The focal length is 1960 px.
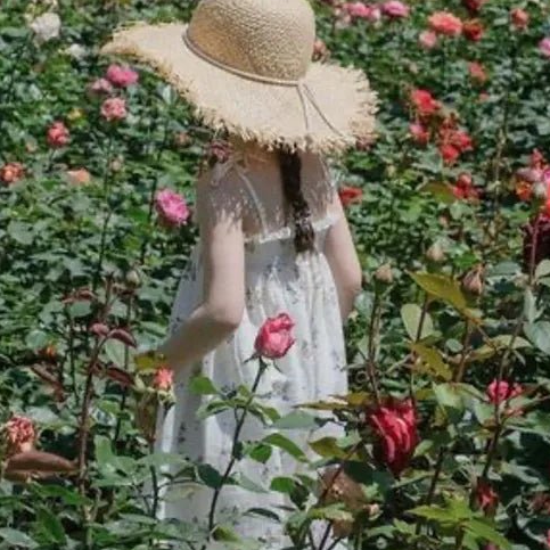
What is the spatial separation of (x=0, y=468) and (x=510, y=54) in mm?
4027

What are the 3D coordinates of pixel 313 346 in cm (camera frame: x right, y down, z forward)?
(6, 12, 327)

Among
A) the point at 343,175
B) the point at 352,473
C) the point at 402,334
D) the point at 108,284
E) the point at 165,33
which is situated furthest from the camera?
the point at 343,175

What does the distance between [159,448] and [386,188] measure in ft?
5.02

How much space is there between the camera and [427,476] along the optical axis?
2.32 meters

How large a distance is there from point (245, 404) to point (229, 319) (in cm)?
65

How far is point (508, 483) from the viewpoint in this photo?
3.31 meters

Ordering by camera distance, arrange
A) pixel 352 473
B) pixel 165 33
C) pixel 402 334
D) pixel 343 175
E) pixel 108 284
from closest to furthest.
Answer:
pixel 352 473
pixel 108 284
pixel 165 33
pixel 402 334
pixel 343 175

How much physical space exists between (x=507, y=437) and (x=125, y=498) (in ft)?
2.63

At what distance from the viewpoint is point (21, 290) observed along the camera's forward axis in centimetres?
392

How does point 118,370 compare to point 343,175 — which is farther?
point 343,175

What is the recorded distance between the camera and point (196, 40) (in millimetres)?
3141

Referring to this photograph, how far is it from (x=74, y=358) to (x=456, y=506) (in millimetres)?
1648

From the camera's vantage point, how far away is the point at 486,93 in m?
5.87

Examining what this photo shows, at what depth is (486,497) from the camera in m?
2.40

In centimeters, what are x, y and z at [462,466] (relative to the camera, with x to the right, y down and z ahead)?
(23, 24, 245)

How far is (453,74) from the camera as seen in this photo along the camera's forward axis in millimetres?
5903

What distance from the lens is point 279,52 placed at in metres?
3.12

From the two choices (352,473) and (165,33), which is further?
(165,33)

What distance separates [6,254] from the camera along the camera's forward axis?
165 inches

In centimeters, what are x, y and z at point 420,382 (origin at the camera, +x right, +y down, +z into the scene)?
(27, 20, 361)

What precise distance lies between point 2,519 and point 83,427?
0.38 metres

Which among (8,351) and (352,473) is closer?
(352,473)
